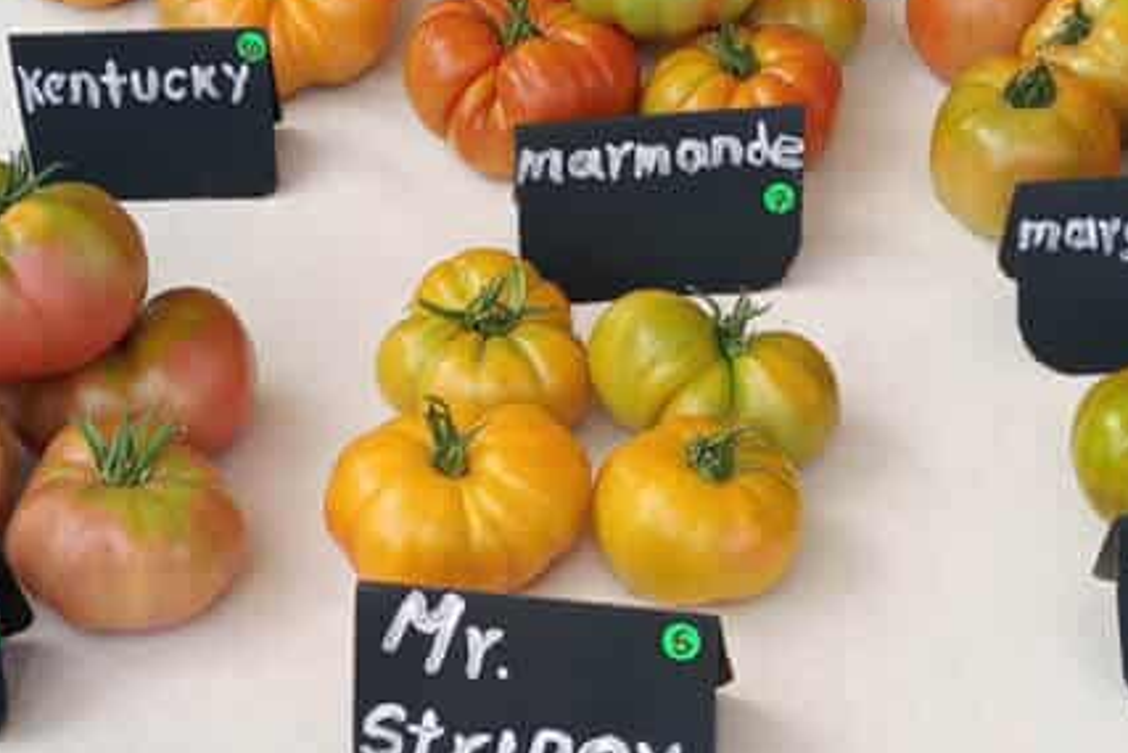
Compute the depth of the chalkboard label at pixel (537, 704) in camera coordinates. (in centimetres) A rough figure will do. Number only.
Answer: 124
